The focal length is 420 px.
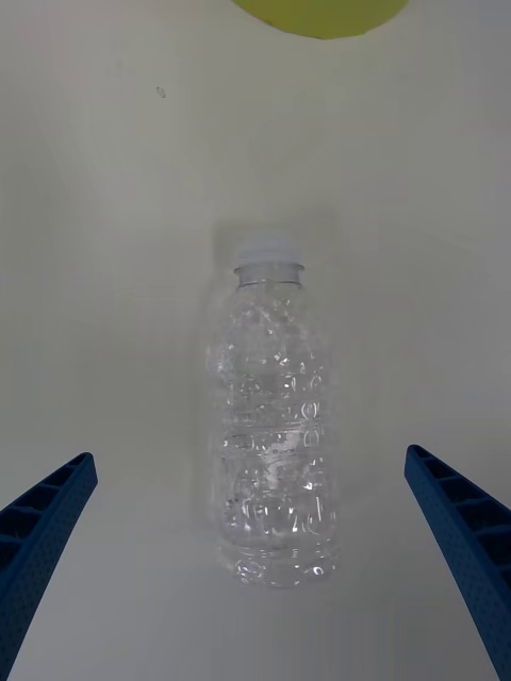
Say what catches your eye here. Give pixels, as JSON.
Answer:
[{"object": "small clear PET bottle", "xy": [272, 427]}]

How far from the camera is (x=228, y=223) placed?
23.1 cm

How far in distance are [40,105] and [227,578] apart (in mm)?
269

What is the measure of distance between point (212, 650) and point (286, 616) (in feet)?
0.14

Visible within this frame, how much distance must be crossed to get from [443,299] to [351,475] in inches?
4.59

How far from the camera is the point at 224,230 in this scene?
0.757 ft

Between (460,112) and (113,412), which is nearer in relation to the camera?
(113,412)

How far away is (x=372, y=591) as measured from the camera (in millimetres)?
236

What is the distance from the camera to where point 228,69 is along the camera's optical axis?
0.23 m

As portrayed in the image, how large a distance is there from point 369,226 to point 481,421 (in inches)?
5.29

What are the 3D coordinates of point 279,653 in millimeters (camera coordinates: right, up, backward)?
(14, -171, -227)

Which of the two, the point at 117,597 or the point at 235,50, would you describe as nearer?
the point at 117,597

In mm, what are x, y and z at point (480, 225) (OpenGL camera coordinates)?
(139, 72, -255)

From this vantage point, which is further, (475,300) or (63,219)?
(475,300)

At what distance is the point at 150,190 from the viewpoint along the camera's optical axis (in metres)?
0.23

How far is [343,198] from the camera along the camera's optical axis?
243 millimetres

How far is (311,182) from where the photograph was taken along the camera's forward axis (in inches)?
9.47

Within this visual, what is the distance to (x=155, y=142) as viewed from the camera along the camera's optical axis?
227mm
